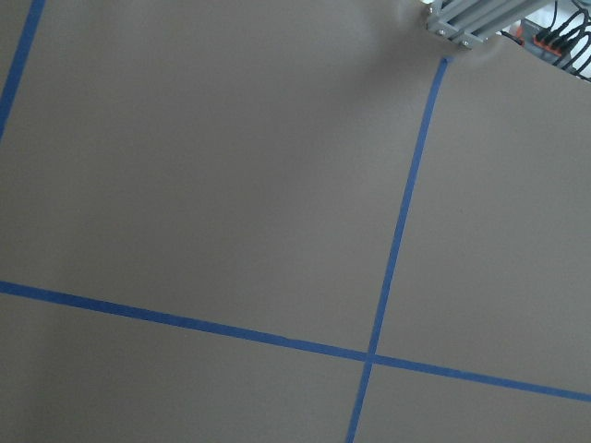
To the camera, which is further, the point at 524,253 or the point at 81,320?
the point at 524,253

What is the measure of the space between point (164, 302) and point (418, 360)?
11.27 inches

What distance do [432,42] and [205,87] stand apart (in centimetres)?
26.0

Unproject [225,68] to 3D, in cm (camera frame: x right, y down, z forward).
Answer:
(-6.9, -15.2, 42.0)

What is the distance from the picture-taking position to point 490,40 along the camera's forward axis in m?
0.505

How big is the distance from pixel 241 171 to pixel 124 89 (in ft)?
0.426

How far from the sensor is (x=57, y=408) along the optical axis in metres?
0.381

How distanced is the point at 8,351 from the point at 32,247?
0.091 meters

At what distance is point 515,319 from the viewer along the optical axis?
525 millimetres

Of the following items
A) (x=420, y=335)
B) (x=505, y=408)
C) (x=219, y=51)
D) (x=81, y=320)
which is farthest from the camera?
(x=505, y=408)

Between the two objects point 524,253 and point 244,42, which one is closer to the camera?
point 244,42

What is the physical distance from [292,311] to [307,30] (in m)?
0.290

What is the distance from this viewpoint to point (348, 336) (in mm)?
461

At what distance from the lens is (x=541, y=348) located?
0.537 metres

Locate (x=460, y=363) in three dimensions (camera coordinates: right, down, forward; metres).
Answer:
(0.192, 0.163, 0.502)

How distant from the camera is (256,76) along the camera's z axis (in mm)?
429

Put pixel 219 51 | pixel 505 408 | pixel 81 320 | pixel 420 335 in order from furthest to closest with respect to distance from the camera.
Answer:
pixel 505 408, pixel 420 335, pixel 219 51, pixel 81 320

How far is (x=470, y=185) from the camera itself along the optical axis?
50.3 cm

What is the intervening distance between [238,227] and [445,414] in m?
0.325

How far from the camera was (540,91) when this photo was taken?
530 millimetres

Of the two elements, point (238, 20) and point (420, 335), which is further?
point (420, 335)

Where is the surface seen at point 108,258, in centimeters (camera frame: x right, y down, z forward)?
(-17.1, 3.2, 39.2)

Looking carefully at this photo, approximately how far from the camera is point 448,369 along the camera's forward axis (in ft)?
1.632
